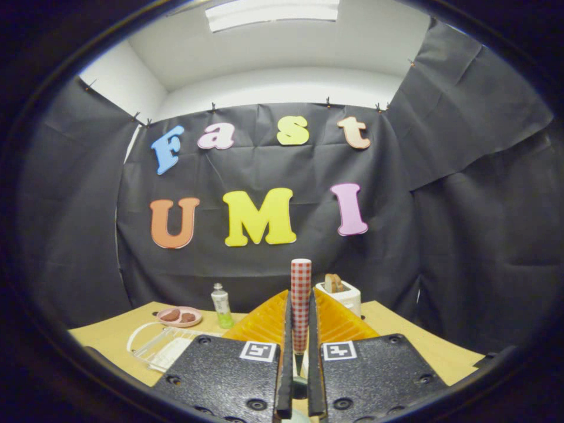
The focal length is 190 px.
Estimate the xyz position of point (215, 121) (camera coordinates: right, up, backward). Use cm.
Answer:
(-43.2, 64.3, -101.2)

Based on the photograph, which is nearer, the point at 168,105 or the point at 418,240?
the point at 418,240

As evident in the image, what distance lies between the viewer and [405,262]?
0.816 m

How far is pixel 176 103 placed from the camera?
1.084 meters

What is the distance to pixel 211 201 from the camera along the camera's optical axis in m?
0.904

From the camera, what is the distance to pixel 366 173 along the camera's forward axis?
924 millimetres

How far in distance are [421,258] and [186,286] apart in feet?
4.170

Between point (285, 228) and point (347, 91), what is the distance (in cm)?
127.4

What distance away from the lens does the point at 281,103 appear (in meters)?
1.046

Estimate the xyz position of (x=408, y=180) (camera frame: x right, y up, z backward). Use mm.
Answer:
(730, 219, -910)

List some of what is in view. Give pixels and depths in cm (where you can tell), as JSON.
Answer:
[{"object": "orange ribbed basket", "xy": [268, 324]}, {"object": "small green bottle", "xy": [221, 305], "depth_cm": 57.6}, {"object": "white toaster", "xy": [343, 297], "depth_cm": 50.9}, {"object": "spoon", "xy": [301, 288]}, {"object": "tan table", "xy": [426, 347]}, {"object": "white wire dish rack", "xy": [157, 347]}]

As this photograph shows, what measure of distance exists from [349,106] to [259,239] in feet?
3.806

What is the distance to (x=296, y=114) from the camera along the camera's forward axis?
102.8 centimetres

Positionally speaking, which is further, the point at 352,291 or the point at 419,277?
the point at 419,277

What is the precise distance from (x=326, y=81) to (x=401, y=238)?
1.443 meters

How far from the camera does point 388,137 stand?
3.218 ft

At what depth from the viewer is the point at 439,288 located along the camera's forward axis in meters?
0.609

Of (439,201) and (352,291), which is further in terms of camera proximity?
(439,201)
